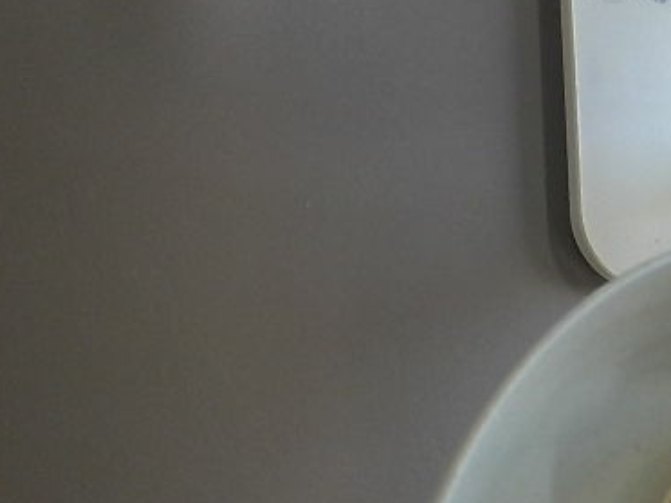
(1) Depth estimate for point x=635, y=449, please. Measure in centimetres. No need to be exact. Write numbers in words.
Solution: Twenty-one centimetres.
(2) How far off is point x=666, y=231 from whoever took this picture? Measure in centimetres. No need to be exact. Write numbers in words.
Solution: Forty-five centimetres.
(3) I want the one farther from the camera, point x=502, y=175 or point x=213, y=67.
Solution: Point x=502, y=175.
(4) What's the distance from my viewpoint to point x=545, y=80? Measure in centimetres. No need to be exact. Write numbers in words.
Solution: Forty-three centimetres.
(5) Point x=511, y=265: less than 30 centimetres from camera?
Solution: No.
